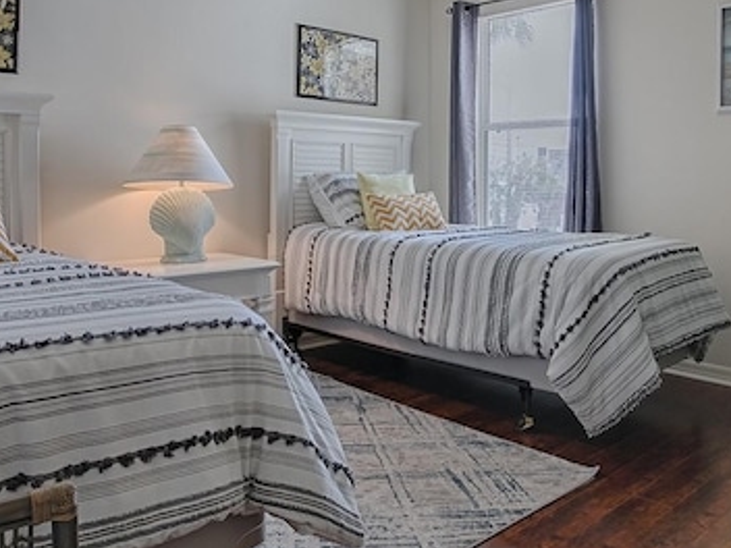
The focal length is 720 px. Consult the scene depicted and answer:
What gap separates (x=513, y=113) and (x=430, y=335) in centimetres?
195

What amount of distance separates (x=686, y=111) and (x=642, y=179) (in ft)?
1.43

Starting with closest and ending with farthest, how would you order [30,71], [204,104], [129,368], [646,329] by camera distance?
[129,368] < [646,329] < [30,71] < [204,104]

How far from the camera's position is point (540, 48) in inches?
170

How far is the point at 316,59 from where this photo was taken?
431 centimetres

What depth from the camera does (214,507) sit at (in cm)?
154

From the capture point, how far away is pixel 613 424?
2664mm

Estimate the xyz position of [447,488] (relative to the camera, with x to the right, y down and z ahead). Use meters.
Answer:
(0.27, 0.69, 2.43)

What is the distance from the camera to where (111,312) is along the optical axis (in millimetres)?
1602

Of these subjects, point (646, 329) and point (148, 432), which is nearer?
point (148, 432)

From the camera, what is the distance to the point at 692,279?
3026mm

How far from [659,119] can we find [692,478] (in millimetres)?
2030

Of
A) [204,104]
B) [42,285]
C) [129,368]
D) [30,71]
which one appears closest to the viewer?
[129,368]

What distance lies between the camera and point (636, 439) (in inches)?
112

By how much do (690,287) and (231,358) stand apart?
218cm

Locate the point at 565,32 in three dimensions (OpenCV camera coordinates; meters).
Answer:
(1.22, -1.47, 4.17)

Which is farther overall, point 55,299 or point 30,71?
point 30,71

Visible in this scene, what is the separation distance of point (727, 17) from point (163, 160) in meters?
2.86

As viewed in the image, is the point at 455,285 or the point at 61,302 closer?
the point at 61,302

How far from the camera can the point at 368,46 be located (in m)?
4.58

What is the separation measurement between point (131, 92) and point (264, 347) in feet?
8.05

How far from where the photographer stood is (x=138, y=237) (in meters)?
3.75

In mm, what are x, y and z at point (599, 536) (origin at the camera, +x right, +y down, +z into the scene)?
(672, 743, 2128)
